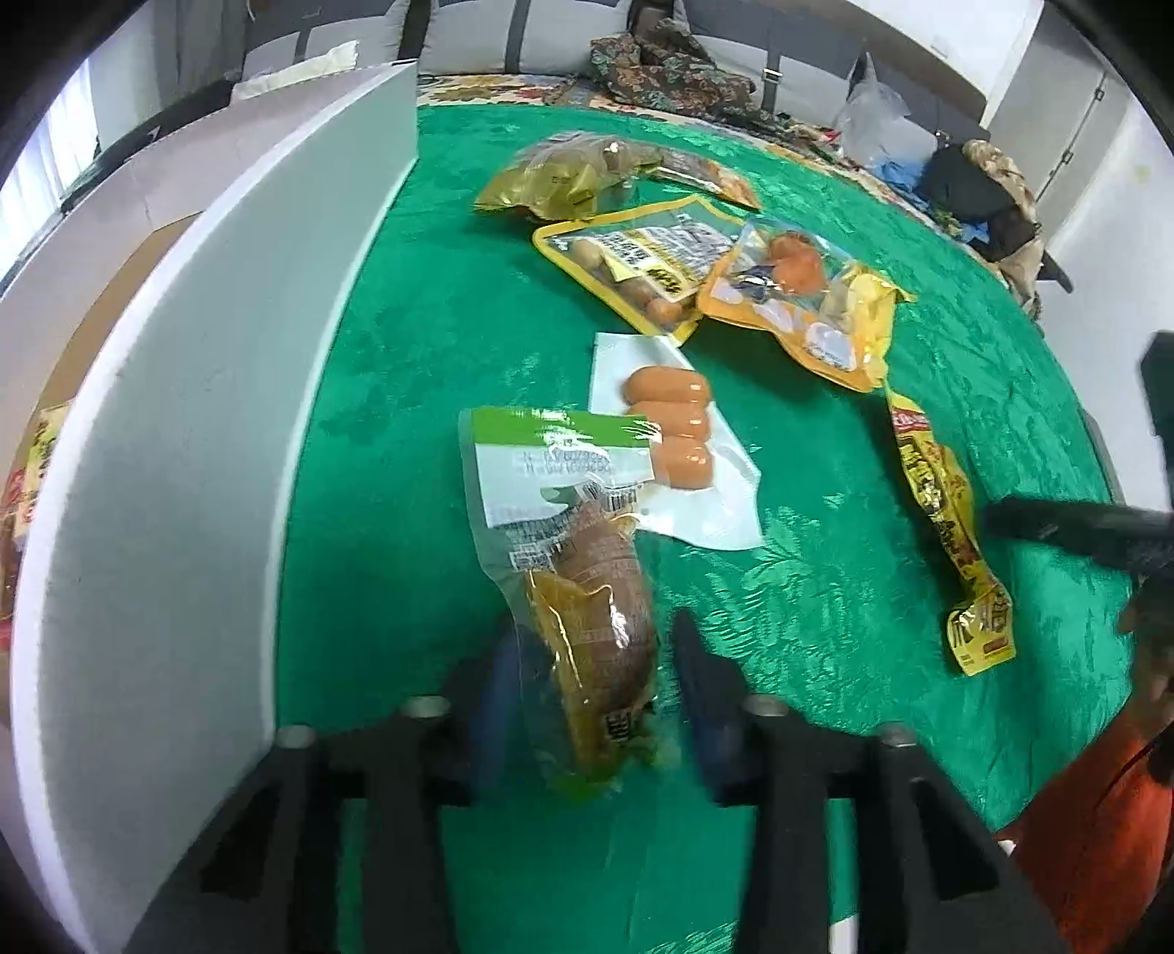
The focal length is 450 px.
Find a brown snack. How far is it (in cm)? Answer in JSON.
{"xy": [654, 382], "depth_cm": 17.4}
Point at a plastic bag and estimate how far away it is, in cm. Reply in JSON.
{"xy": [789, 282], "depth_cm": 20.8}
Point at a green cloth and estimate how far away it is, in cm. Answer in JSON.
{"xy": [458, 316], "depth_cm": 19.6}
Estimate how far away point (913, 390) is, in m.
0.236
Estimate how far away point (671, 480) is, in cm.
16.3
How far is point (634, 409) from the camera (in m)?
0.172
